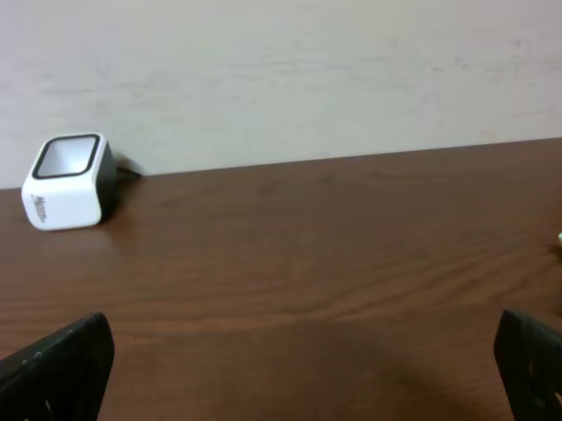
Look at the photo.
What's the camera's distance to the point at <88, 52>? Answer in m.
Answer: 0.523 meters.
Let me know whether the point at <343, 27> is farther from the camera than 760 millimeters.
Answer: No.
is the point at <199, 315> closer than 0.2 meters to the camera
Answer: No.
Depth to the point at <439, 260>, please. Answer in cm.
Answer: 37.7 centimeters.
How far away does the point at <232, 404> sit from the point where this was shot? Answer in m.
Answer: 0.264 meters.
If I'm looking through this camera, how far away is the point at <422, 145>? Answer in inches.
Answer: 24.6 inches.
